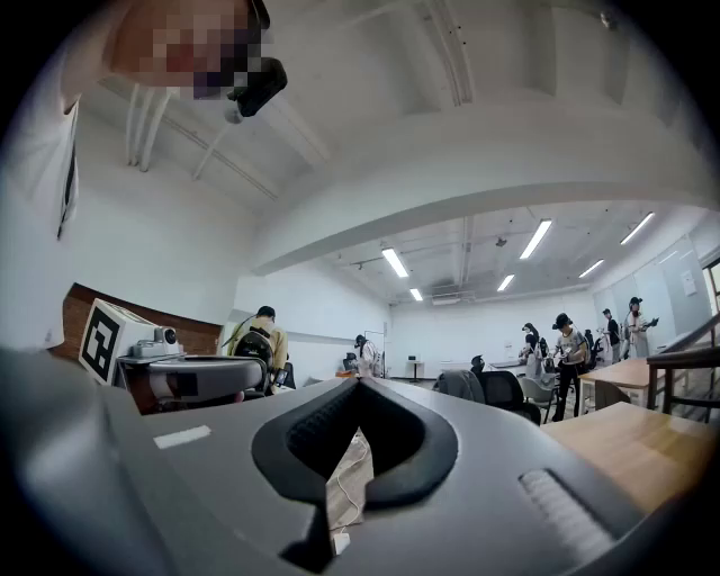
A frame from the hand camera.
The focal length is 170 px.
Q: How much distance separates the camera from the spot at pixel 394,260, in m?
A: Looks like 3.120 metres.
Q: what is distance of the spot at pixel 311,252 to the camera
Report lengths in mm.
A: The spot at pixel 311,252 sits about 1607 millimetres away.
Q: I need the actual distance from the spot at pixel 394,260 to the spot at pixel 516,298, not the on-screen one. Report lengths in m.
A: Best guess: 5.039 metres.
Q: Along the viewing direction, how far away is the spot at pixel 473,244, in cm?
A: Looks like 352.9 centimetres.
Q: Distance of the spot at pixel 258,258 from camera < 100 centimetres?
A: No.
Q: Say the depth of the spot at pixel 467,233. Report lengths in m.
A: Around 3.011 metres.
